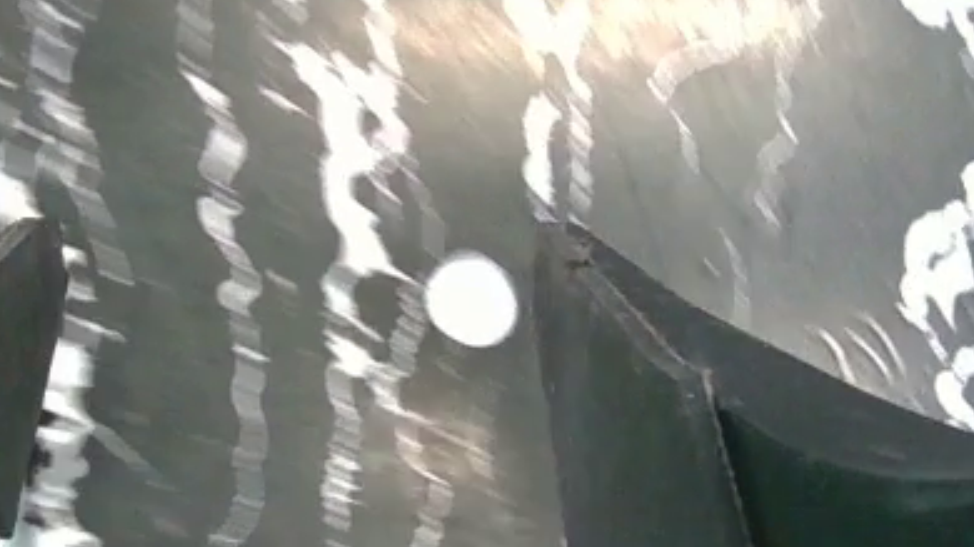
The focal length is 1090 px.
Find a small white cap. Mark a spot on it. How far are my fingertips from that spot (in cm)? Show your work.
Where the fingertips would meet: pixel (289, 247), depth: about 14.9 cm
Small white cap: pixel (470, 298), depth: about 29.4 cm
Forward = object depth - fingertip depth = 29.4 - 14.9 = 14.5 cm
Right of the fingertips: about 4.1 cm
Down from the fingertips: about 3.1 cm
Distance = sqrt(forward^2 + right^2 + down^2) = sqrt(14.5^2 + 4.1^2 + 3.1^2) = 15.4 cm
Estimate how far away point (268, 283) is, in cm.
30.3
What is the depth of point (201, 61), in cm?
30.6
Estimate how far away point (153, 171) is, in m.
0.308
